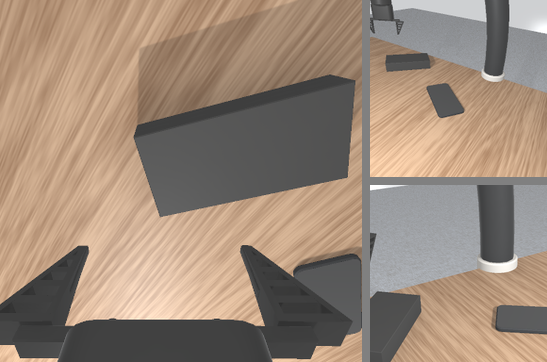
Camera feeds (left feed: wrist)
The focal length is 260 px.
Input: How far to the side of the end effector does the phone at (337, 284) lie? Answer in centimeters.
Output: It's 21.3cm to the right.
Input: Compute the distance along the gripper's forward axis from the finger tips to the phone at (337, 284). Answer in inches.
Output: Roughly 4.9in.
